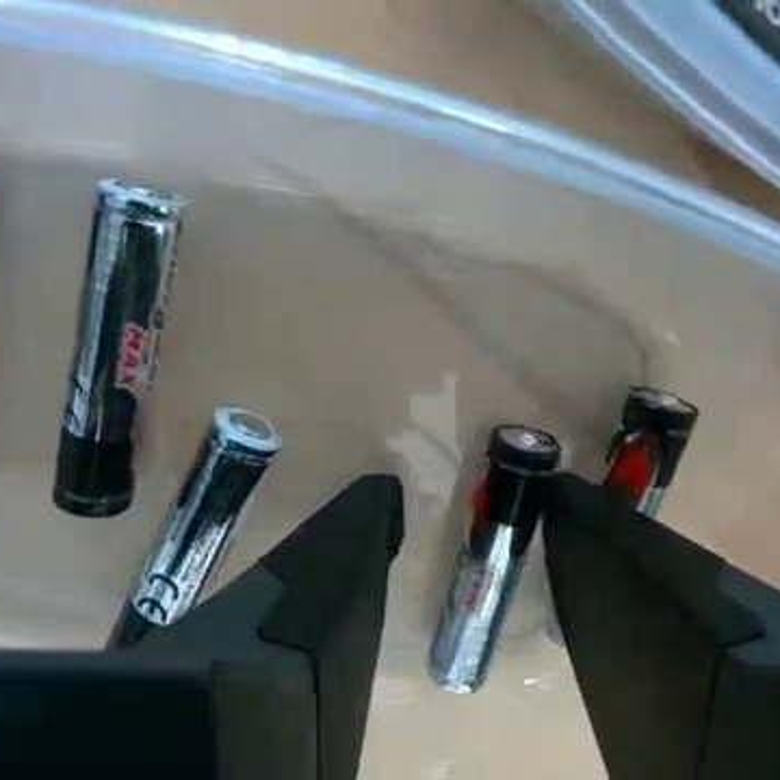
Which should a helper touch first if told to work through the objects from left to right in this photo, the silver cylindrical battery near (239, 445) or the silver-and-black battery near (523, 447)? -> the silver cylindrical battery
Is the silver-and-black battery near (523, 447)'s pixel column index in the image higher than the silver cylindrical battery near (239, 445)'s? -> yes
